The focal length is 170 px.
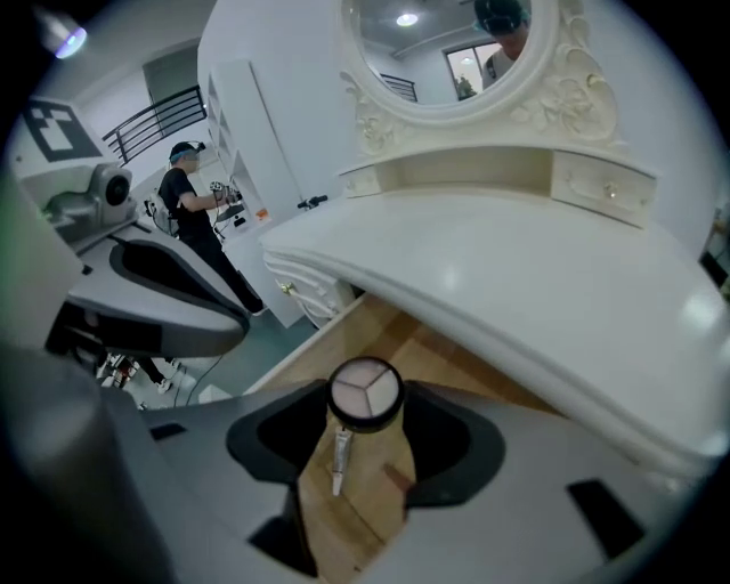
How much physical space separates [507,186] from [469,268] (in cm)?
33.1

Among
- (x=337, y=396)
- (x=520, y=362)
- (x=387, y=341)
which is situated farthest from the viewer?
(x=387, y=341)

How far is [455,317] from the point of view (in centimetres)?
8.8

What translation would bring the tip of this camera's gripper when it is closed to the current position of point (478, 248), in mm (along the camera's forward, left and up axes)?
(20, -100, 92)

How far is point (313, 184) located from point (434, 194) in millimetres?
812

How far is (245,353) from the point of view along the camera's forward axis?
136.0 cm

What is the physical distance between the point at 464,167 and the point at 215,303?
19.63 inches

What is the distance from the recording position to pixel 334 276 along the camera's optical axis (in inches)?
8.51

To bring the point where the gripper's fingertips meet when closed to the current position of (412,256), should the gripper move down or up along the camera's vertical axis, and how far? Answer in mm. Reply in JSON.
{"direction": "up", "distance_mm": 87}

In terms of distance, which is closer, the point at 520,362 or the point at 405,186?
the point at 520,362

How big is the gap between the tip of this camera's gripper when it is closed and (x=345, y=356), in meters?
0.129

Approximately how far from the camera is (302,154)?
733 mm

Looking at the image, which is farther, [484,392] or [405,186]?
[405,186]

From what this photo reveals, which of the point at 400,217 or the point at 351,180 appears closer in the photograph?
the point at 400,217

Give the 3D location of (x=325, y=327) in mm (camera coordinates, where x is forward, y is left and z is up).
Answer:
(194, 48, -38)

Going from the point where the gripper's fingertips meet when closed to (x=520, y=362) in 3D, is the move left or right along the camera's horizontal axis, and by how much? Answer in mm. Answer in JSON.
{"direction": "right", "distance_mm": 77}

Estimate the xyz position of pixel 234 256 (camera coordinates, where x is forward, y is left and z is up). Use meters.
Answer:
(0.921, 0.842, 0.248)

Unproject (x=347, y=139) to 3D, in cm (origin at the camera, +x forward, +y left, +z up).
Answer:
(50.8, 7.3, 57.6)

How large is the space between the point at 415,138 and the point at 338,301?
470mm

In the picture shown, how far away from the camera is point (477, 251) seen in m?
0.123

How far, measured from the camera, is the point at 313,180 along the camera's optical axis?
81.9 centimetres

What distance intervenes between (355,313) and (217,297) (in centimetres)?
15.1

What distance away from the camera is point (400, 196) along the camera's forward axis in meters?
0.349

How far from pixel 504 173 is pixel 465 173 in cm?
9.2

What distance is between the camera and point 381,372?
0.106 meters

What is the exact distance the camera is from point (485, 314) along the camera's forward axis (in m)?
0.079

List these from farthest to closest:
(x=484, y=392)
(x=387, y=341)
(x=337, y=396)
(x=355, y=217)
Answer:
(x=355, y=217) → (x=387, y=341) → (x=484, y=392) → (x=337, y=396)
